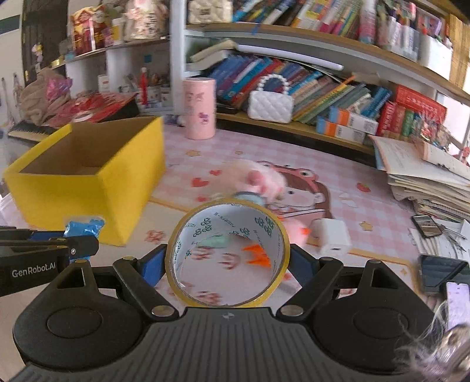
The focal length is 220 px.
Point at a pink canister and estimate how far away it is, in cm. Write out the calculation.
Location: (200, 109)
Opposite edges: (183, 109), (216, 108)
Apparent span = √((216 - 183)² + (109 - 108)²) = 33 px
Real span ≈ 8.6 cm
Distance from the camera = focal length · real span / apparent span = 220 · 8.6 / 33 = 57.3 cm
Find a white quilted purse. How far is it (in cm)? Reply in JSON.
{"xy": [270, 104], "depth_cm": 57.6}
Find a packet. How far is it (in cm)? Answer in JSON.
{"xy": [84, 228], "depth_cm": 17.1}
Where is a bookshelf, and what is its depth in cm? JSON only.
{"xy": [338, 50], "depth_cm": 48.4}
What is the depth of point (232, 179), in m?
0.321
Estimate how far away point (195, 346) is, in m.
0.043
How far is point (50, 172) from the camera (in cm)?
34.3
